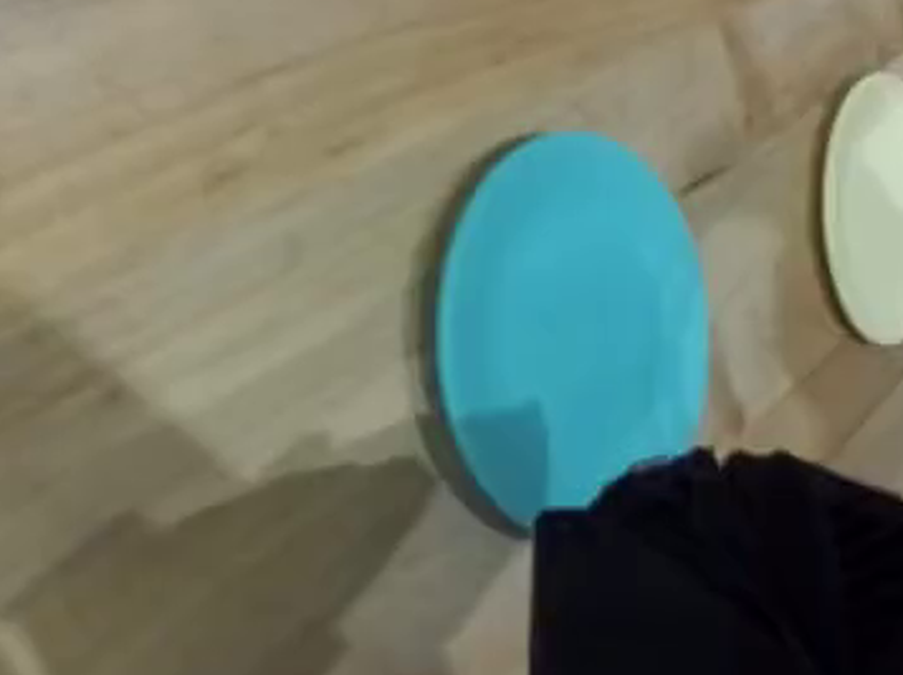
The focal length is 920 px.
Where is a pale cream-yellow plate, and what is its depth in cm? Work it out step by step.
Pixel: (884, 170)
Endpoints: (884, 74), (884, 342)
Size in pixels = 342 - 74 = 268 px
Physical size ≈ 11.5 cm
Depth = focal length * physical size / size in pixels = 920 * 11.5 / 268 = 39.5 cm
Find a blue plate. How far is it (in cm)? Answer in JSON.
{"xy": [570, 297], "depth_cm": 26.2}
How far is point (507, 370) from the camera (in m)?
0.24
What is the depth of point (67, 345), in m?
0.17
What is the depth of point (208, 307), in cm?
19.0
